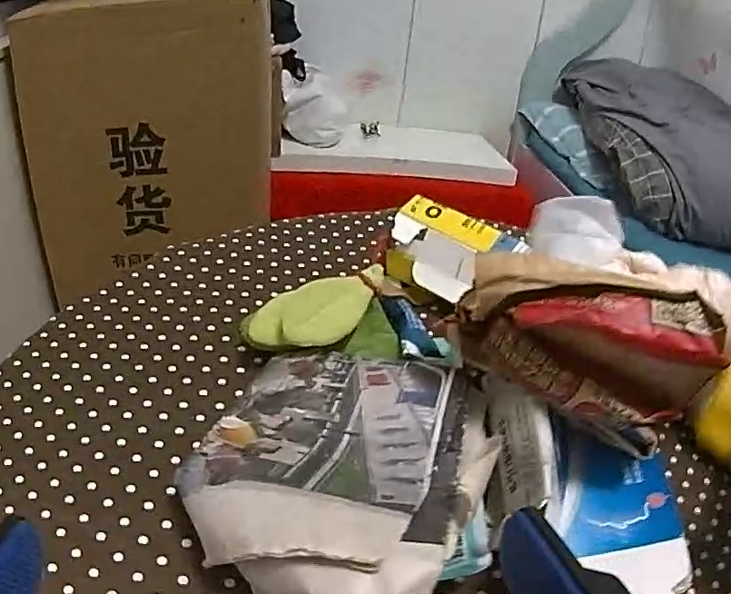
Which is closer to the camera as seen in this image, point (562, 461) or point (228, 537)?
point (228, 537)

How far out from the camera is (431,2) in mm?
1463

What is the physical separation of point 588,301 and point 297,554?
0.133 metres

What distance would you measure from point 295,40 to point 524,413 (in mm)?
1365

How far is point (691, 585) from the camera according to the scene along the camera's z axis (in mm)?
195

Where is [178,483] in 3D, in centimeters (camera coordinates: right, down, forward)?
(-6.7, 6.7, 18.6)

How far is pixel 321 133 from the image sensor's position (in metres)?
1.417

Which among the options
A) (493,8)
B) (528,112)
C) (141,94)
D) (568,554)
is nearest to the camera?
(568,554)

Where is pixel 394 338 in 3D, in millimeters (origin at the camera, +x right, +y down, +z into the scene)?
(15, 21, 282)

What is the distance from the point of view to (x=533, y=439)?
0.209m

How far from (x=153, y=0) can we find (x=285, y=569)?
0.860 metres

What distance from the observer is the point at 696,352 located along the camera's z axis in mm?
184

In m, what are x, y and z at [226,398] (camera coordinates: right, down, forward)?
(-0.065, 0.047, 0.252)

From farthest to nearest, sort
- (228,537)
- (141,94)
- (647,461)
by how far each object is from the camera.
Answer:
(141,94) → (647,461) → (228,537)

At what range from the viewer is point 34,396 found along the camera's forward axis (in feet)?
0.766

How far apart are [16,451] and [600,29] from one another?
1848 mm

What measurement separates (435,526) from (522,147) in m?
1.667

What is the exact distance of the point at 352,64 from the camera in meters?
1.546

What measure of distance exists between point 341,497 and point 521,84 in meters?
1.717

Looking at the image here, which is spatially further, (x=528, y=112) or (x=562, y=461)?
(x=528, y=112)

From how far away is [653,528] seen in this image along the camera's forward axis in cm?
19.2

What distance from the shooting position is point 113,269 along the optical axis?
1.017 meters

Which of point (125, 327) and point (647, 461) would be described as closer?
point (647, 461)
